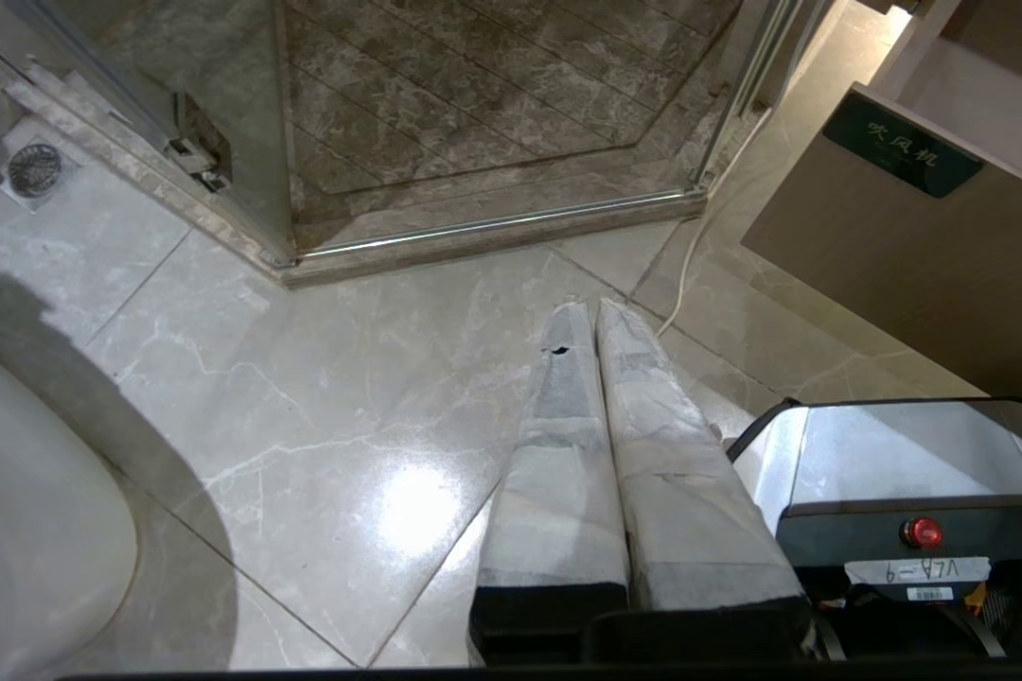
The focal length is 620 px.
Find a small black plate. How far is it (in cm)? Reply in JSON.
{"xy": [901, 157], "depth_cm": 41.4}
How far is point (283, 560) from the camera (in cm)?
72.2
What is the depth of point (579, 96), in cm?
87.7
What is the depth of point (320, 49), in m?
0.91
